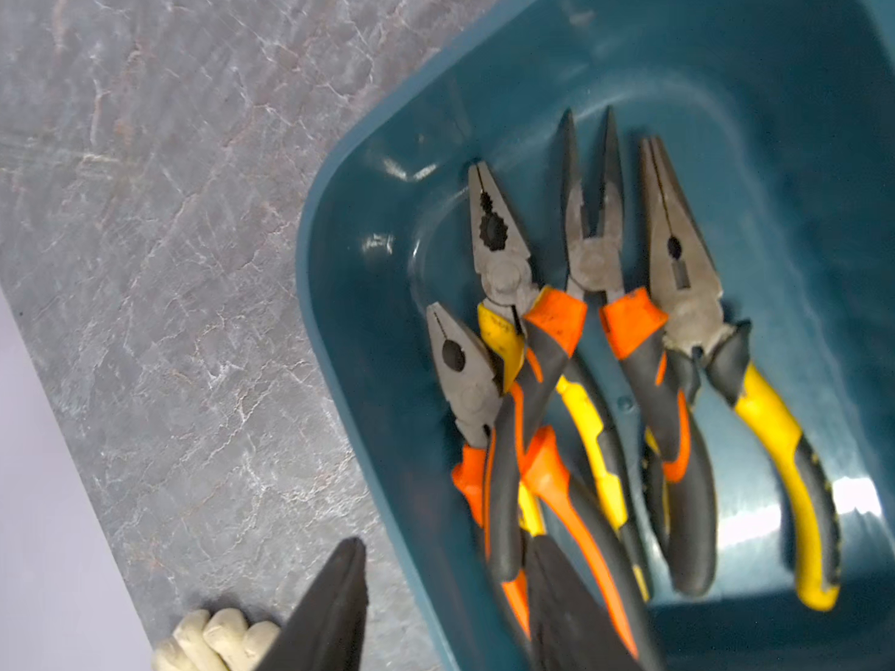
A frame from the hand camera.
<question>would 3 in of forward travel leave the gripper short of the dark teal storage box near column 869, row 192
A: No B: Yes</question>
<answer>A</answer>
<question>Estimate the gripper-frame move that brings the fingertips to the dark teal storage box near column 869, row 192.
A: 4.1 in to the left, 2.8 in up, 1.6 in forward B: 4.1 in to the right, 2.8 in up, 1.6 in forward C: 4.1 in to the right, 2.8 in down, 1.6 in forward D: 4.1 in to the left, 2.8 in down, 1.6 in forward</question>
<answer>B</answer>
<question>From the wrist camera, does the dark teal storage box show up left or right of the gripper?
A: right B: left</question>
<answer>A</answer>
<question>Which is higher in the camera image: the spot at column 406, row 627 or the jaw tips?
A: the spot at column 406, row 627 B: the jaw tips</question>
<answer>B</answer>
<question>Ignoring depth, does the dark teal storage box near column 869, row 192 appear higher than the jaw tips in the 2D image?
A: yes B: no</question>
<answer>A</answer>
